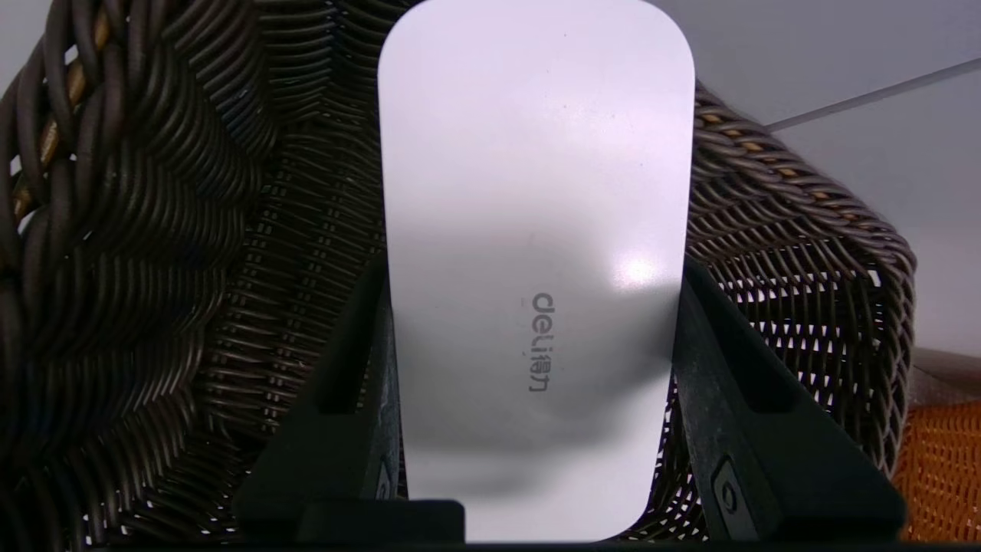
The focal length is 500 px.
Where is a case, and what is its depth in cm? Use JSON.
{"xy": [537, 192], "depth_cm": 9.4}
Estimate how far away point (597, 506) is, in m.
0.118
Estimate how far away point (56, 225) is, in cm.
9.7
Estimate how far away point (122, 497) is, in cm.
13.2
